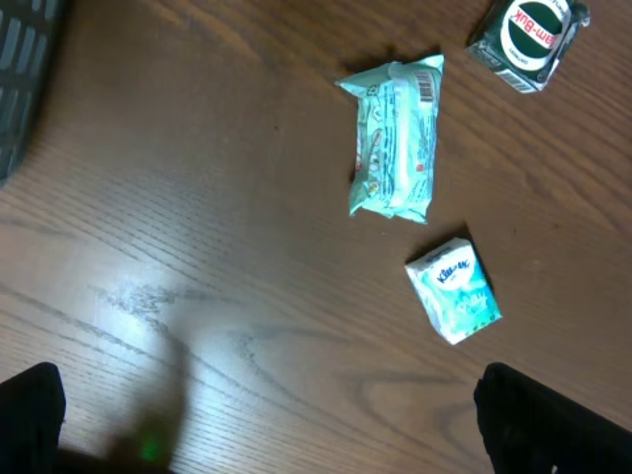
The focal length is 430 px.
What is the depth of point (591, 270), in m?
0.382
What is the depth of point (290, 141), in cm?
33.6
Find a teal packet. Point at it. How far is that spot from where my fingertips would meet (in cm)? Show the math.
Where the fingertips would meet: at (262, 389), depth: about 9.5 cm
Teal packet: at (396, 90), depth: about 29.9 cm
Forward = object depth - fingertip depth = 29.9 - 9.5 = 20.4 cm
Right of the fingertips: about 9.2 cm
Down from the fingertips: about -13.8 cm
Total distance = sqrt(forward^2 + right^2 + down^2) = sqrt(20.4^2 + 9.2^2 + (-13.8)^2) = 26.3 cm
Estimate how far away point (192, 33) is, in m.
0.314
